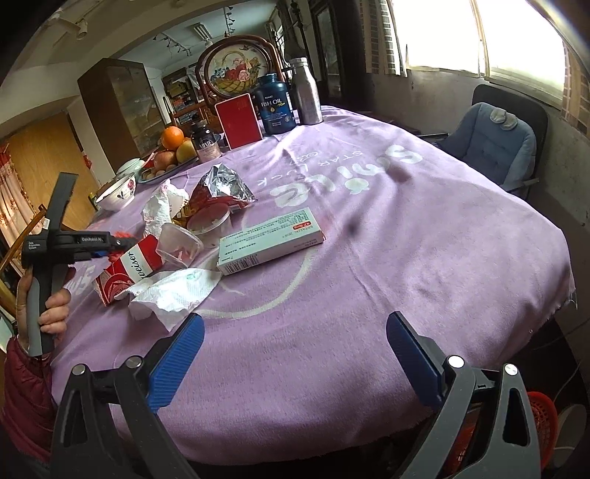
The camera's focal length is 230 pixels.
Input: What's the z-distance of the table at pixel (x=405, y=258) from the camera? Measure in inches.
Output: Looks like 6.9in.
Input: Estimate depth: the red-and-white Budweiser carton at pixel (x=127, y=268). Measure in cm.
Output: Somewhere near 22.3cm.
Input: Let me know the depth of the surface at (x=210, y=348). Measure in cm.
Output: Estimated at 15.0cm.
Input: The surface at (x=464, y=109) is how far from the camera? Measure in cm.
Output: 72.1cm.
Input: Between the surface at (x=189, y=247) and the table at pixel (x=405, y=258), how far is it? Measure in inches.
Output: Estimated: 8.4in.
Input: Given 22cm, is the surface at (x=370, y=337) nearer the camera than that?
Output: yes
